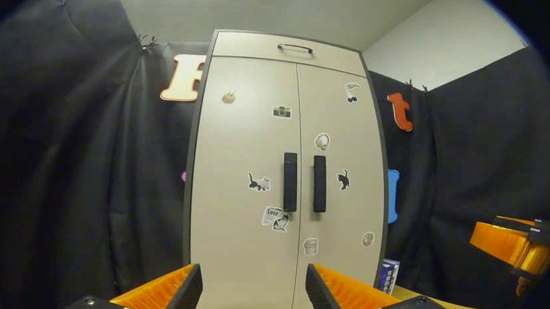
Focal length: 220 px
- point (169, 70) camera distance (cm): 84
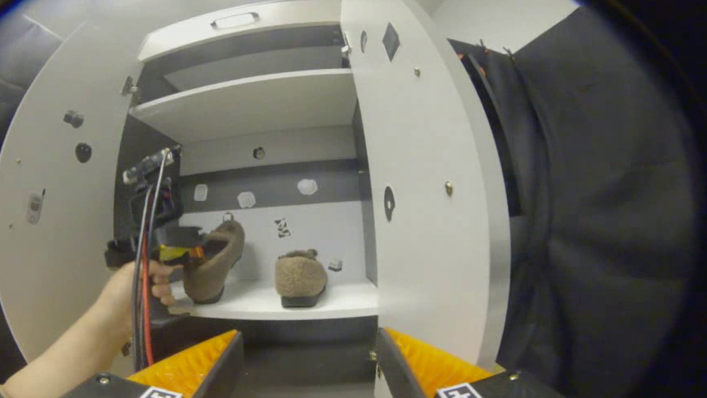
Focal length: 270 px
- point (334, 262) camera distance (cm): 62
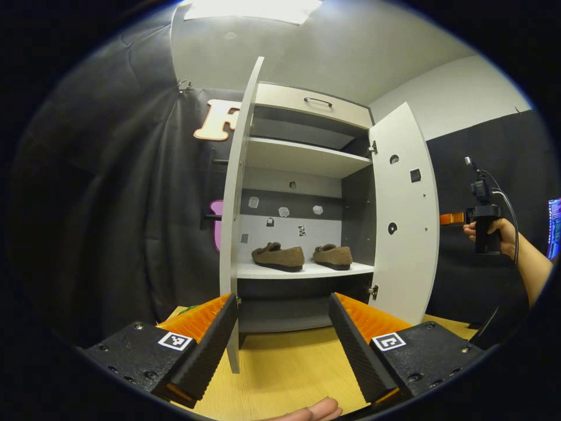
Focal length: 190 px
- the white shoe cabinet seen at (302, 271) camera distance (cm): 54
